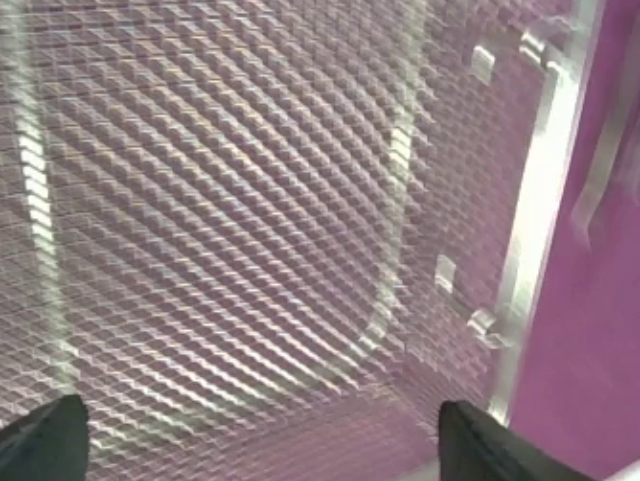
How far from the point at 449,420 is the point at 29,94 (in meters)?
0.163

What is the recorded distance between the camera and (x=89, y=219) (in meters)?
0.256

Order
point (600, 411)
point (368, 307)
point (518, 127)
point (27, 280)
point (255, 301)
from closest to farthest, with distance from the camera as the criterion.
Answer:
point (27, 280) → point (518, 127) → point (255, 301) → point (368, 307) → point (600, 411)

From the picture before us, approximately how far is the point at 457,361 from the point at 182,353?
0.391 feet

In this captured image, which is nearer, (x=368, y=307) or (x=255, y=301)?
(x=255, y=301)

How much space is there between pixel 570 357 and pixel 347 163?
237mm

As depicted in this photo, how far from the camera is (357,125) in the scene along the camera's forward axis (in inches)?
12.03

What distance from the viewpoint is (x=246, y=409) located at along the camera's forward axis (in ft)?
1.064

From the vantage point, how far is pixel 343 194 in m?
0.314

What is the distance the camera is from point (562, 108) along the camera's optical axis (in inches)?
10.64

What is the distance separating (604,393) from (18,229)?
41.3 cm

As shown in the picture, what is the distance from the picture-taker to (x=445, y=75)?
12.39 inches

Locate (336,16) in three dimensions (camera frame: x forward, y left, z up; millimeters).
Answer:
(283, -6, 80)

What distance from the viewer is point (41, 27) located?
227 millimetres

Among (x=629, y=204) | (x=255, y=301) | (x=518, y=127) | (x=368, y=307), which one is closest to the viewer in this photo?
(x=518, y=127)

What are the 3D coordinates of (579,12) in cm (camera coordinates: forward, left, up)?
(25.8, -8.5, 7.4)

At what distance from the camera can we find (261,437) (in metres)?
0.323

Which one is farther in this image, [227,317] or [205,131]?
[227,317]

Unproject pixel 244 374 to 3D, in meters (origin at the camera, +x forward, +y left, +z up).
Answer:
(0.319, 0.033, -0.058)

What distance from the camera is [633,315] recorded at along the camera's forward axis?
1.616 feet

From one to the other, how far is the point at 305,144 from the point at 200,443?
0.133 meters

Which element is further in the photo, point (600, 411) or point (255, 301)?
point (600, 411)

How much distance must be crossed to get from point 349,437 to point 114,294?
0.124m
